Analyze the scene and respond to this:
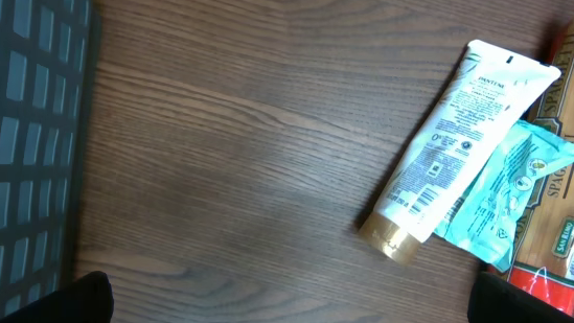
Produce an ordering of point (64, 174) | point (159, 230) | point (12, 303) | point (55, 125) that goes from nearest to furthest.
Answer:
point (12, 303) < point (55, 125) < point (64, 174) < point (159, 230)

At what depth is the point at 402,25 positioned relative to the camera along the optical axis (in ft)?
1.057

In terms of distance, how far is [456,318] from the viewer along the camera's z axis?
1.032ft

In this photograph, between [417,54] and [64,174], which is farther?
[417,54]

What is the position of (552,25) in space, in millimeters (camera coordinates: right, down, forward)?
(255, -131, 329)

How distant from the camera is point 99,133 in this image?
0.305m

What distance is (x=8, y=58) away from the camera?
0.181m

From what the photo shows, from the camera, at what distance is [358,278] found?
312 mm

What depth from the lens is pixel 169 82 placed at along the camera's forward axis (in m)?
0.310

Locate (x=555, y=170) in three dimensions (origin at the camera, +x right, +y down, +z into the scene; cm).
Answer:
(22.0, 0.8, 27.7)

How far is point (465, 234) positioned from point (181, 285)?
0.838 feet

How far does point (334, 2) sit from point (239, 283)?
27.4cm

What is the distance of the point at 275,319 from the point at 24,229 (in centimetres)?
21.0

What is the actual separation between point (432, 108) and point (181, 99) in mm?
233

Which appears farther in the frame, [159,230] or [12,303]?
[159,230]

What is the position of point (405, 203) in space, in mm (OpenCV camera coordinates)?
(95, 34, 274)

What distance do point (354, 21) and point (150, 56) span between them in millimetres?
192

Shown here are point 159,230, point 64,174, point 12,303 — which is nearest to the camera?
point 12,303

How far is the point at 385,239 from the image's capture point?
0.269 meters

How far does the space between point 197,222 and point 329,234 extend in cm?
12.2

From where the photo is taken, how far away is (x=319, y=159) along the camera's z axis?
31.4 cm

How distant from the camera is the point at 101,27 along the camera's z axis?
307 mm

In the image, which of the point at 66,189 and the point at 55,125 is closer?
the point at 55,125
